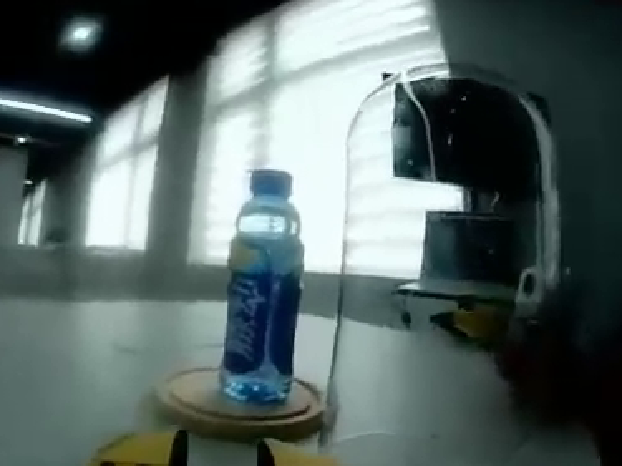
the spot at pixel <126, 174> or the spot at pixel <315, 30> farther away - the spot at pixel <126, 174>
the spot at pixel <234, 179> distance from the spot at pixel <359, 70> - 4 ft
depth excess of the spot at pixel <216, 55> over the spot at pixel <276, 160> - 2 ft
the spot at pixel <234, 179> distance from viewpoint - 7 ft
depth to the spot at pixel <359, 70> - 6 ft
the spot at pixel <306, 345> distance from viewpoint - 2 ft
